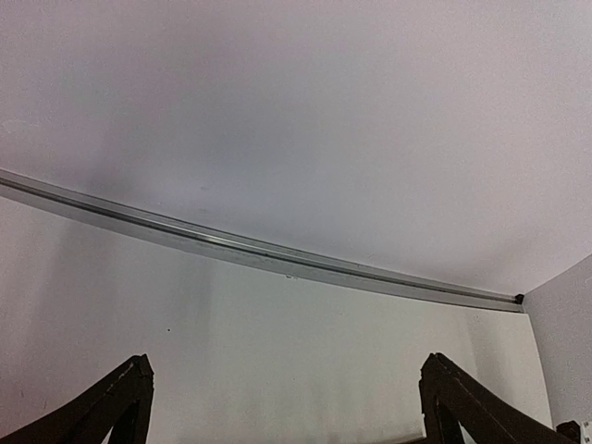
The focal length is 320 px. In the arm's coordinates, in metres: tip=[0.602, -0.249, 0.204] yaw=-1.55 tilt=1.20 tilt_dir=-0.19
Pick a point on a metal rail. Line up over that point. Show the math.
Metal rail: pixel (128, 221)
Spot straight below the gripper: (179, 407)
Gap right in the image ≈ -0.086 m
Gap up in the image ≈ 0.176 m
Image right, in the arm's axes = (cos(yaw), sin(yaw)) = (cos(-1.55), sin(-1.55)) = (0.021, -1.000)
Image up, in the arm's axes = (-sin(yaw), cos(yaw)) = (1.000, 0.021)
Move = gap right × image right + gap up × image up = -0.086 × (0.021, -1.000) + 0.176 × (1.000, 0.021) = (0.174, 0.090) m
New position = tip + move = (0.602, -0.249) + (0.174, 0.090) = (0.776, -0.159) m
Distance to move = √(0.174² + 0.090²) = 0.196 m
Lined up before the move (within 0.02 m)? 0.196 ≥ 0.02, so no
